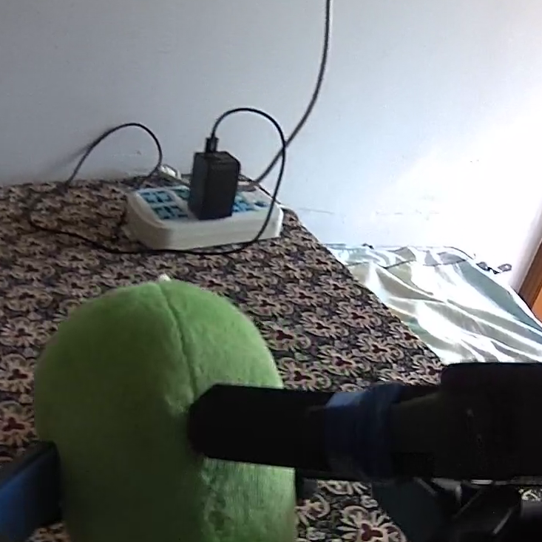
In this photo, which way must the charger travel vertically to reach the green plush toy: up or down?
Answer: Down.
depth check: moving the green plush toy to the charger, does it go closer to the camera or farther from it?
Answer: Farther.
Which side of the image should the green plush toy move toward to become horizontally centred?
Answer: Right.
I'm curious, is the charger narrower than 90 millimeters? (yes/no)
Answer: Yes.
